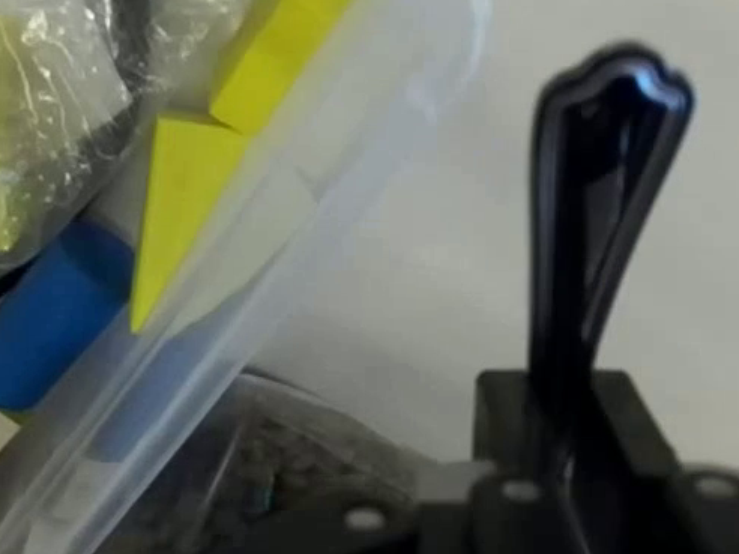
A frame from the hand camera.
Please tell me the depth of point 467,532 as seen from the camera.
Approx. 124 mm.
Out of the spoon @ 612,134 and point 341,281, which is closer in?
The spoon @ 612,134.
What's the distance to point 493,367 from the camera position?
Approx. 367 mm.
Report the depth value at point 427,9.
Approx. 308 mm.
